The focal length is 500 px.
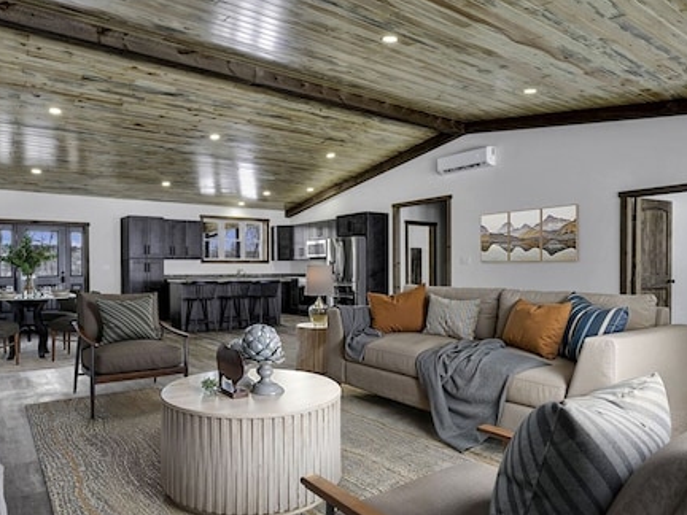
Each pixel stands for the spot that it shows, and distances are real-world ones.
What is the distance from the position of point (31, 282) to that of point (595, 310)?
20.3ft

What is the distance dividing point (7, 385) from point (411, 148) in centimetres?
615

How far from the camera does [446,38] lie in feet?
13.3

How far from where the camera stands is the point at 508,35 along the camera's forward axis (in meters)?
3.98

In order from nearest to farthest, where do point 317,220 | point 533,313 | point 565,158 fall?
point 533,313
point 565,158
point 317,220

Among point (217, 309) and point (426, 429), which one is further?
point (217, 309)

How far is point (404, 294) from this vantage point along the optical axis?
437 centimetres

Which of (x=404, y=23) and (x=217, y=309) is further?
(x=217, y=309)

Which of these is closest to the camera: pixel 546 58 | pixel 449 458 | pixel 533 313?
pixel 449 458

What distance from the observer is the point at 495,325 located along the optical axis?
397cm

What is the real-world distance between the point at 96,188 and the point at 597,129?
7.63 meters

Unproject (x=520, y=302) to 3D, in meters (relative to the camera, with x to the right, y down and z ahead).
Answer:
(1.24, 0.33, 3.69)

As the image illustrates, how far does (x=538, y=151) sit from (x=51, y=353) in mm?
6535

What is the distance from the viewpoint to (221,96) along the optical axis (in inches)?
200

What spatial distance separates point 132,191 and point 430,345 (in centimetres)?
708

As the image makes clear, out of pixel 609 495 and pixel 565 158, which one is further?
pixel 565 158

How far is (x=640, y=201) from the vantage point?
20.1 feet

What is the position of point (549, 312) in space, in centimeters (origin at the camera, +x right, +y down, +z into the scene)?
(132, 36, 342)

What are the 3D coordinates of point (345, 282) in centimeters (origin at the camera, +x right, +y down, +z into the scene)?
(1, 44, 883)

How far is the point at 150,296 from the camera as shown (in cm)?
411

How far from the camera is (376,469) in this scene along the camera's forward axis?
269 cm

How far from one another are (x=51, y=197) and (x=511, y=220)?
7690mm

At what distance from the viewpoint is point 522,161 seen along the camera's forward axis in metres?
6.74
